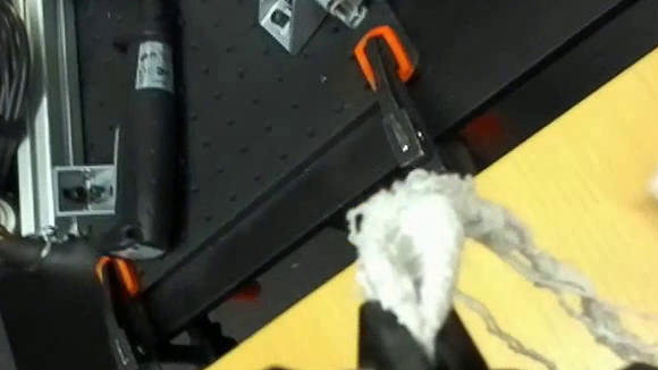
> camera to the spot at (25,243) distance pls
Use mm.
approximately 708 millimetres
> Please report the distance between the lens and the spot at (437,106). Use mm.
approximately 550 millimetres
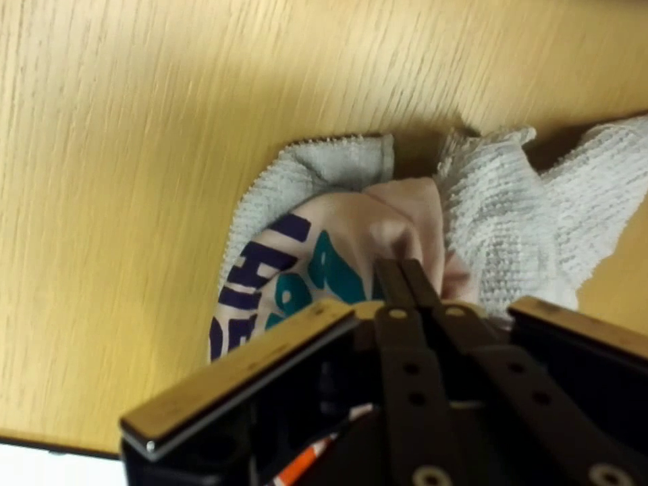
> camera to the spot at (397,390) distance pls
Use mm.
approximately 91 millimetres
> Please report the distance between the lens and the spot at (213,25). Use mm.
approximately 241 millimetres
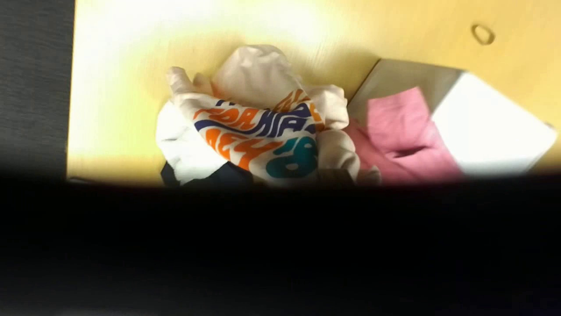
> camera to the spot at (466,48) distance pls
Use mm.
approximately 661 millimetres
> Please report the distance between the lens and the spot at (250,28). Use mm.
approximately 597 millimetres
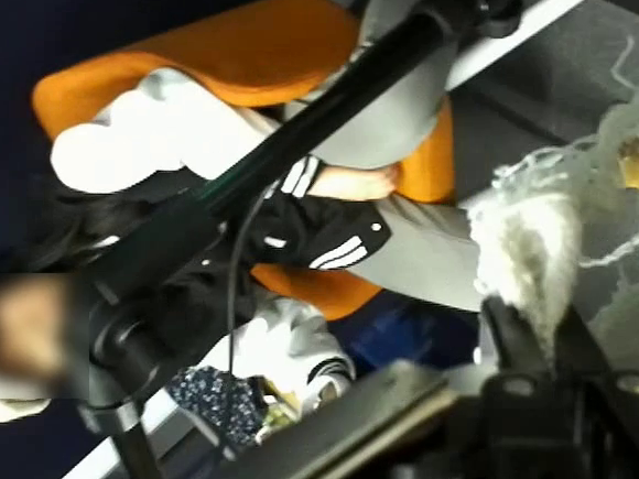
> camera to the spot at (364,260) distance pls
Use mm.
approximately 1614 millimetres
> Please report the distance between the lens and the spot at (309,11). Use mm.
approximately 1746 millimetres
